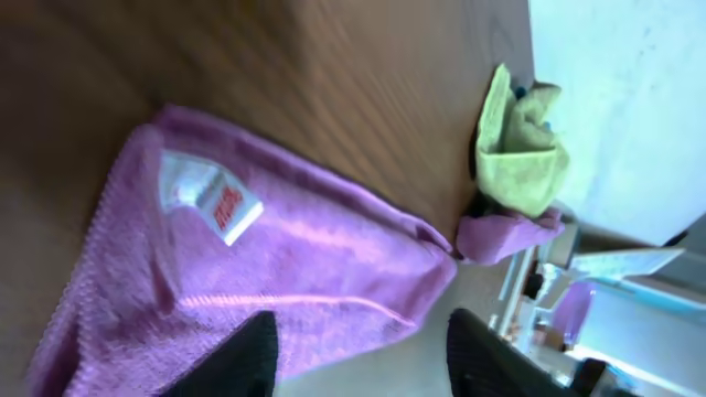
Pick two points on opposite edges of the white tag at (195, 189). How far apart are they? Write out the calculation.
Actual size ~ 3.6 cm
Edges: (160, 170), (253, 221)
Apparent size = sqrt((253 - 160)**2 + (221 - 170)**2) = 106 px
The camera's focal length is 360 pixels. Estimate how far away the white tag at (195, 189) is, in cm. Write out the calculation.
Depth = focal length * actual size / apparent size = 360 * 3.6 / 106 = 12.2 cm
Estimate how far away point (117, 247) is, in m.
0.121
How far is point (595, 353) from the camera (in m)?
2.135
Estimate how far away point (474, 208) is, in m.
0.476
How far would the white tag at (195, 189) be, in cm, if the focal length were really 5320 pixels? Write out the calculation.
Depth = focal length * actual size / apparent size = 5320 * 3.6 / 106 = 180.7 cm
